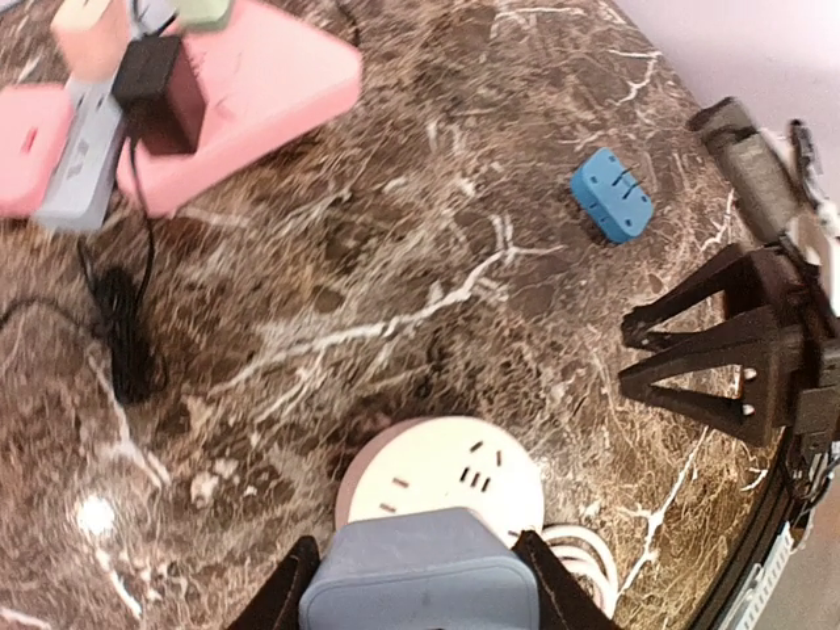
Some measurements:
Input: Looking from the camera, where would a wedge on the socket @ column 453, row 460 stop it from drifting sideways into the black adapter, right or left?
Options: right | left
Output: left
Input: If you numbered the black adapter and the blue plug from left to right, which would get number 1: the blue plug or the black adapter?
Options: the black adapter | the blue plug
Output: the black adapter
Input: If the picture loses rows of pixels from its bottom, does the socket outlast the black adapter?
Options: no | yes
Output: no
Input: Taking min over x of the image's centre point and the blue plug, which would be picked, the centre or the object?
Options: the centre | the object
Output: the centre
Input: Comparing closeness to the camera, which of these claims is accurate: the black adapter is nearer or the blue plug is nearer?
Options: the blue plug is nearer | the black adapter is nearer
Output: the black adapter is nearer
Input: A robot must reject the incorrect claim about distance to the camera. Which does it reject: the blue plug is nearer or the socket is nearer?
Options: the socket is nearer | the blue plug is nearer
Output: the blue plug is nearer
